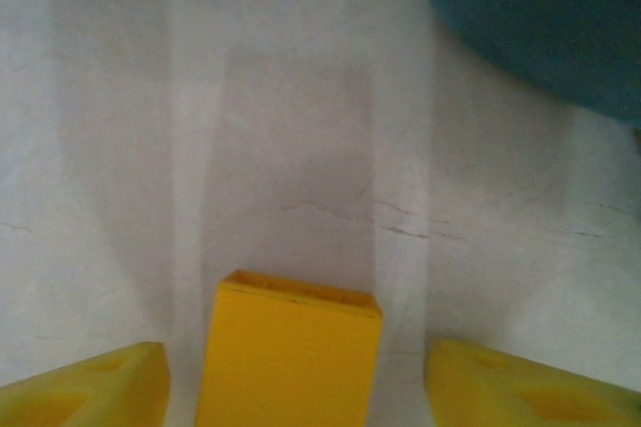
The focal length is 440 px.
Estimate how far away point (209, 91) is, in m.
0.10
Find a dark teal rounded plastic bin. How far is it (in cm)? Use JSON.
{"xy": [541, 9], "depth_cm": 5.8}
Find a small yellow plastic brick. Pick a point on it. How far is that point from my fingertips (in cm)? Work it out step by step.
Where the fingertips would meet: at (297, 364), depth ≈ 9.3 cm
Small yellow plastic brick: at (288, 376), depth ≈ 8.0 cm
Ahead = object depth − fingertip depth = 8.0 − 9.3 = -1.3 cm
Right of the fingertips ≈ -0.2 cm
Down from the fingertips ≈ -0.3 cm
Total distance = √(ahead² + right² + down²) = √((-1.3)² + (-0.2)² + (-0.3)²) = 1.3 cm
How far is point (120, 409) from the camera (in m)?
0.07
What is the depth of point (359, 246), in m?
0.10
